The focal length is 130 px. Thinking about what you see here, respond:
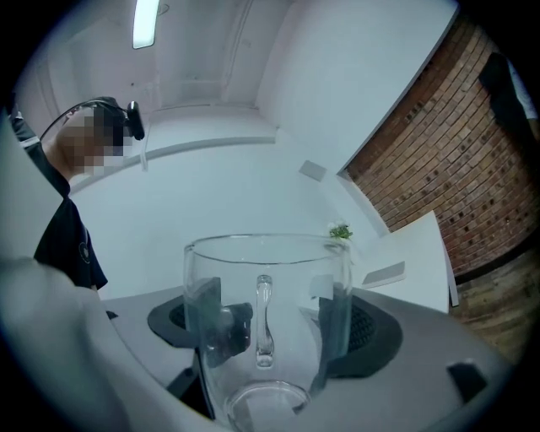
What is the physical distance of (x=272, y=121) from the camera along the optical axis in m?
1.454

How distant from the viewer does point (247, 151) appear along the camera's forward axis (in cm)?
108.3

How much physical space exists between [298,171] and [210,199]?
0.799 meters

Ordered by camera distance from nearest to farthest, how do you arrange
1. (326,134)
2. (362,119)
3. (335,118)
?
(362,119) → (335,118) → (326,134)

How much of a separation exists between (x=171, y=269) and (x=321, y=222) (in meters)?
0.971

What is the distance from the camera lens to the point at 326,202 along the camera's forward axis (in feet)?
3.396

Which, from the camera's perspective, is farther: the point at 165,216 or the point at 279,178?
the point at 279,178

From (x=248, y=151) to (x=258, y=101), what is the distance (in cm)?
118.3

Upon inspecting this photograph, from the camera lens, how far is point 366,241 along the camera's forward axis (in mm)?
893

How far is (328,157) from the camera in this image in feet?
3.414

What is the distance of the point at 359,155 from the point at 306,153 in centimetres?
47.5

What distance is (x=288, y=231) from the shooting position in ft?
2.581

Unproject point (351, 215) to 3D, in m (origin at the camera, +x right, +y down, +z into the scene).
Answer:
(0.687, -0.014, 0.973)

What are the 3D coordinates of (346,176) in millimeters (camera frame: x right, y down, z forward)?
(708, -377, 1055)

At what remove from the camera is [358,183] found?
40.03 inches

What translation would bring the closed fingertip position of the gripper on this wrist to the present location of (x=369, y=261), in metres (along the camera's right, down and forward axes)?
(0.581, 0.207, 0.502)

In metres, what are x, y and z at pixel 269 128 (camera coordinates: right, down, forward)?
(-0.008, -1.036, 1.315)

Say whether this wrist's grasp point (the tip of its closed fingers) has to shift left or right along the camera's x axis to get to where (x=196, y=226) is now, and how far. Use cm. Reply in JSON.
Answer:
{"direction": "left", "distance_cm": 39.8}

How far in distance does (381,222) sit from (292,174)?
901mm

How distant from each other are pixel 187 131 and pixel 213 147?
13.40 inches

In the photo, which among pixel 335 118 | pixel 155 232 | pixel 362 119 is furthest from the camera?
pixel 335 118

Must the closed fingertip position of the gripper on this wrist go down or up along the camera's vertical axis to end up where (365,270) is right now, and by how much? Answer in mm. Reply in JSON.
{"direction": "down", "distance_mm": 230}

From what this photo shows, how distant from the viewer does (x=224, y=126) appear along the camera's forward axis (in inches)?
43.84

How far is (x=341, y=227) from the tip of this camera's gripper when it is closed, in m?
0.777

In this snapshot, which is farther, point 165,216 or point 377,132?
point 377,132

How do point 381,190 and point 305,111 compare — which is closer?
point 381,190

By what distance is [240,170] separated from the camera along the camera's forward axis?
0.942m
